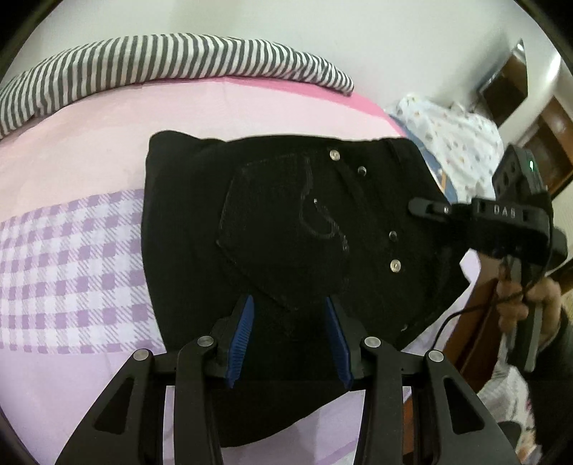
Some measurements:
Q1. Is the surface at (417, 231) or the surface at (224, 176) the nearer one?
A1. The surface at (224, 176).

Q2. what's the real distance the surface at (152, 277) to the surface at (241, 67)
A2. About 38.6 centimeters.

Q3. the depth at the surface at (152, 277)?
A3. About 12.2 centimeters.

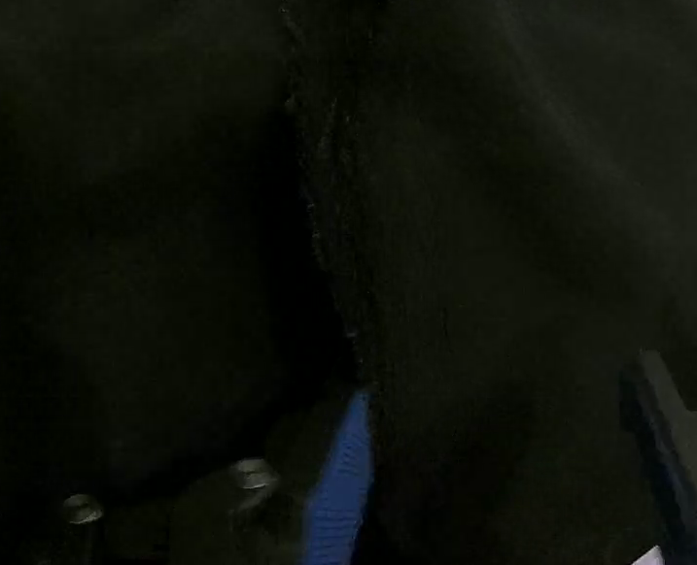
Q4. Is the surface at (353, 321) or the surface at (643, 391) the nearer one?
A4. The surface at (643, 391).

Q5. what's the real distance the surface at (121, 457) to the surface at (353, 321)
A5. About 5.1 centimeters.

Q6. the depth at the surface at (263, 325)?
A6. About 11.1 centimeters.

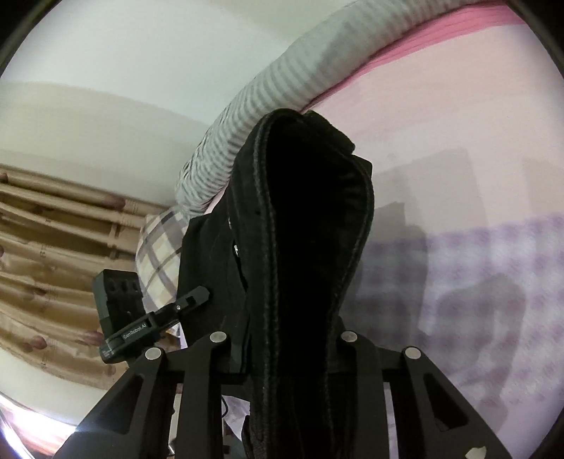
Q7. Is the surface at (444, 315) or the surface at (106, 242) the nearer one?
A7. The surface at (444, 315).

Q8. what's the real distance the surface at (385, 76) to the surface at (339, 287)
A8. About 27.2 centimeters.

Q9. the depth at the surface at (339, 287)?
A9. About 9.2 centimeters.

